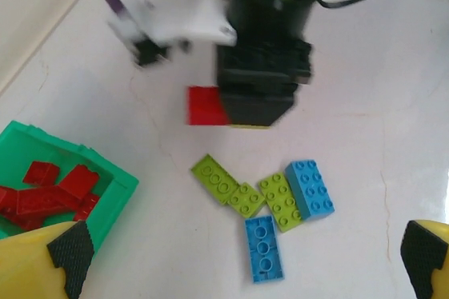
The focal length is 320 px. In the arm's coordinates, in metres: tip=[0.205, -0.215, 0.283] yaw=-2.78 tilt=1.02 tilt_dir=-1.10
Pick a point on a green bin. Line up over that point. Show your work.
Green bin: pixel (114, 205)
Where the gripper would land: (294, 291)
Error right in the picture: about -0.196 m
Error up in the picture: about 0.091 m
Picture right, in the arm's axes = (cos(yaw), sin(yaw)) = (cos(-2.78), sin(-2.78)) = (-0.935, -0.354)
Picture up, in the arm's axes = (-sin(yaw), cos(yaw)) = (0.354, -0.935)
Move = error right * picture right + error up * picture up = -0.196 * (-0.935, -0.354) + 0.091 * (0.354, -0.935) = (0.215, -0.016) m
New position = tip + move = (0.205, -0.215) + (0.215, -0.016) = (0.420, -0.231) m
Distance to move = sqrt(0.215^2 + (-0.016)^2) = 0.216 m
Lined up to begin with (within 0.02 m)? 0.216 >= 0.02, so no
